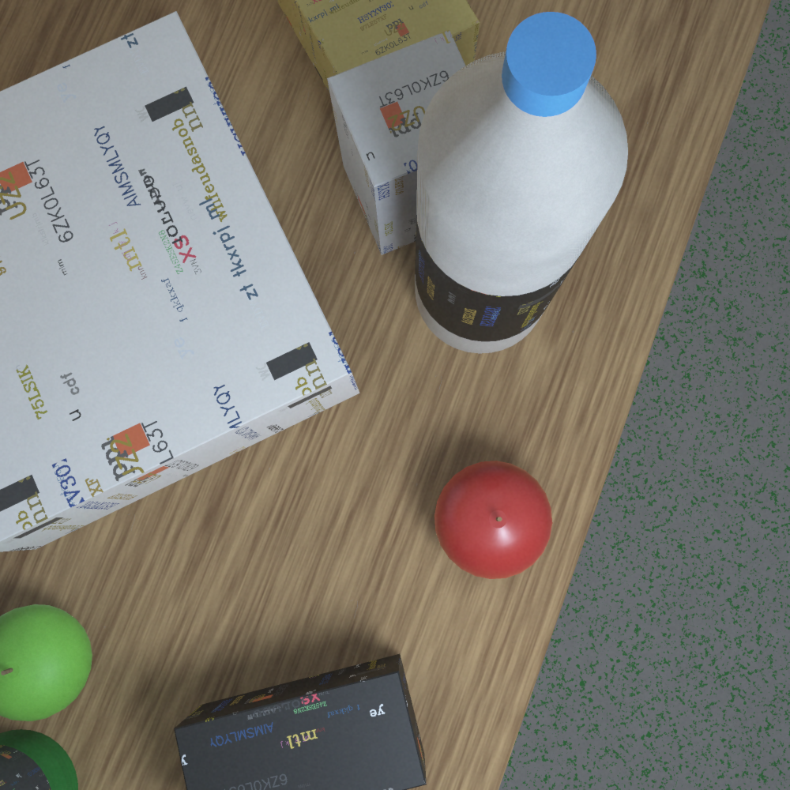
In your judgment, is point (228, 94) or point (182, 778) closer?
point (182, 778)

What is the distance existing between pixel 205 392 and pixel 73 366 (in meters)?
0.08

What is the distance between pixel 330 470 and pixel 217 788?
20.0 cm

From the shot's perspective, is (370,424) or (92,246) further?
(370,424)

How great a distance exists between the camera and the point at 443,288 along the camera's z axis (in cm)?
48.5

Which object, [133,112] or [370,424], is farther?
[370,424]

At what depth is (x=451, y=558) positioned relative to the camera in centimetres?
55.0

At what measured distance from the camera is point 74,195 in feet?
1.77

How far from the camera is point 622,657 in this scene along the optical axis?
1.30m

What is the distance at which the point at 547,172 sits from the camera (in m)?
0.35

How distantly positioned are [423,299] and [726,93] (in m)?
0.27

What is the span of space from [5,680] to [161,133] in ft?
1.08

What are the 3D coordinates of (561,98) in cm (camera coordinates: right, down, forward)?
(5.6, -9.9, 30.8)

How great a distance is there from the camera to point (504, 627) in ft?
1.92

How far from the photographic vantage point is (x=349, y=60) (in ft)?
1.87

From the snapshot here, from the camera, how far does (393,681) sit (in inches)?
20.19

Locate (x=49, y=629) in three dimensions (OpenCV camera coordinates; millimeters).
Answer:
(-203, 137, 538)
